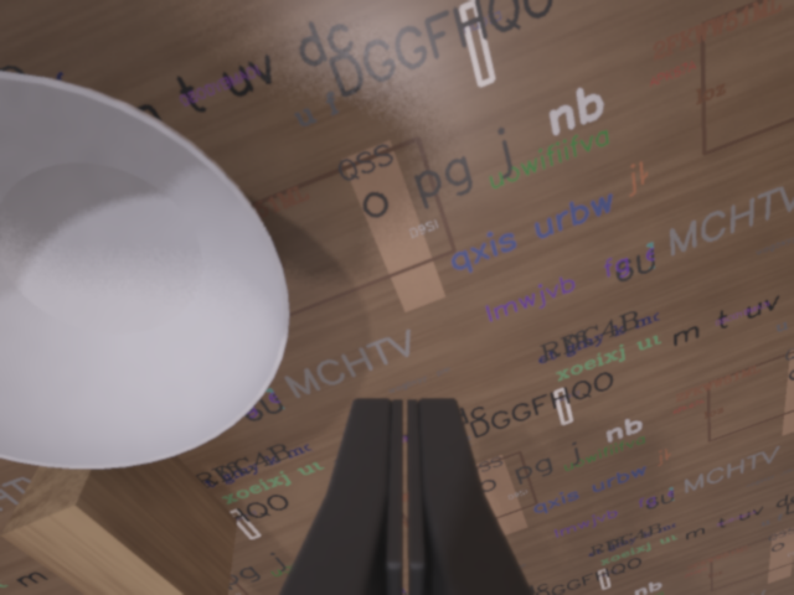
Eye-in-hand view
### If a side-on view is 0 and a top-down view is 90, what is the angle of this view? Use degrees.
Around 58°

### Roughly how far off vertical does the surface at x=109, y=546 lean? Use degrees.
Around 90°

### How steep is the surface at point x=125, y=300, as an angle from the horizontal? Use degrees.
Around 0°

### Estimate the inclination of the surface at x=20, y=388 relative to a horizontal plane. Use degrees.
Around 50°

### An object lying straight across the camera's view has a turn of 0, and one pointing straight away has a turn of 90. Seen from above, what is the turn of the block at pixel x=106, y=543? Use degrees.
Around 69°

